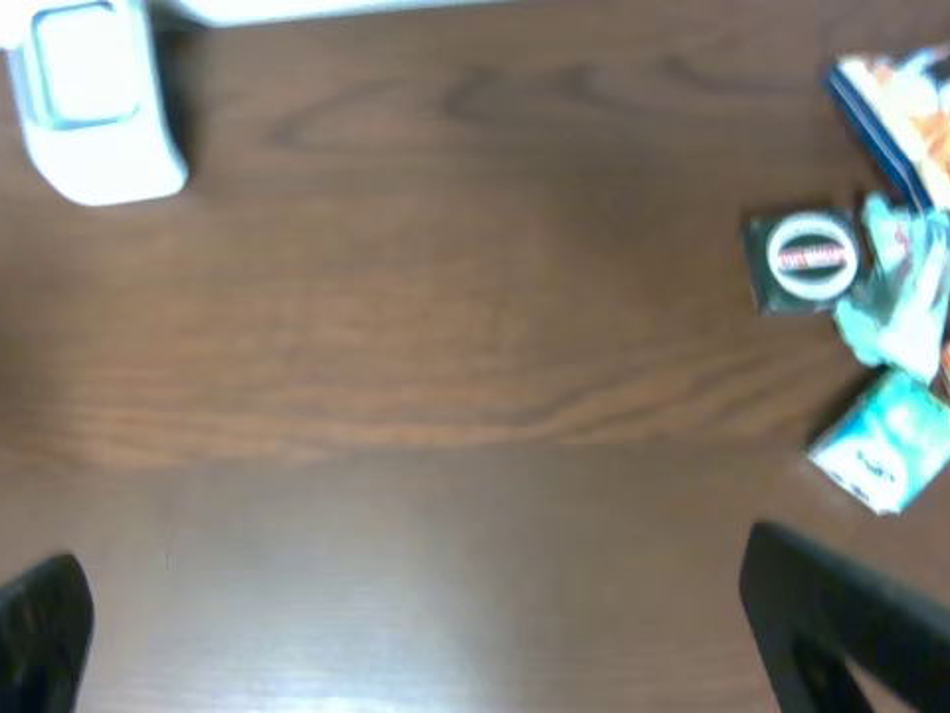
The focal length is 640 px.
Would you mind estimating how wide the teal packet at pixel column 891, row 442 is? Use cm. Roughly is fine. 8
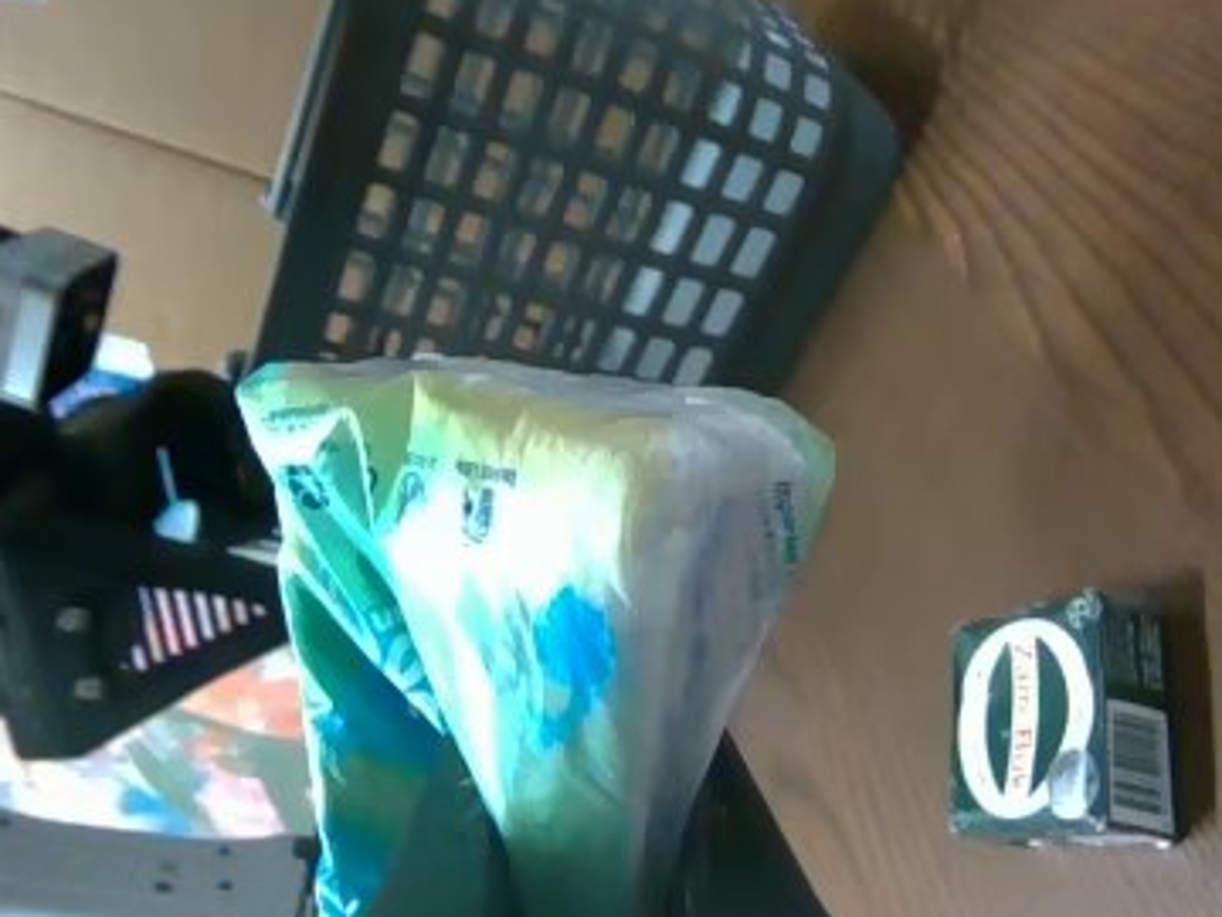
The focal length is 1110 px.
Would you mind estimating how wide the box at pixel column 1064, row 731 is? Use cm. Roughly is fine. 6
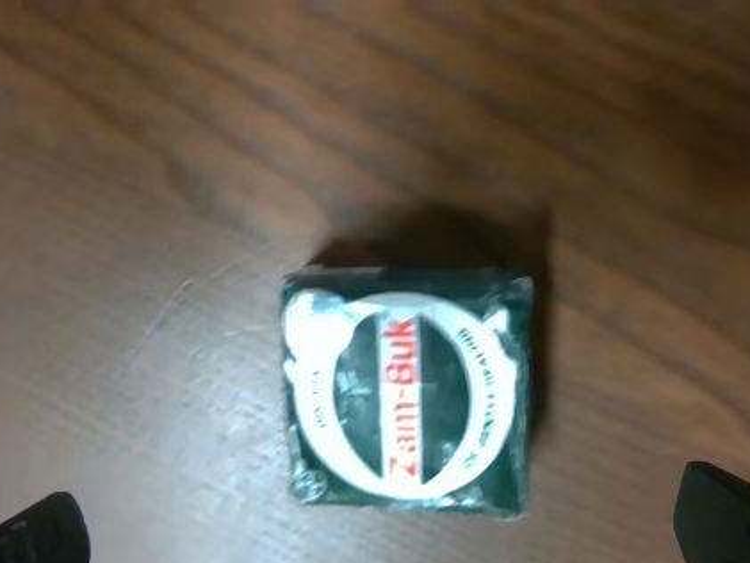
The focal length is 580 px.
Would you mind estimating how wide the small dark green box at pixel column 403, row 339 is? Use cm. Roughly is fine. 6
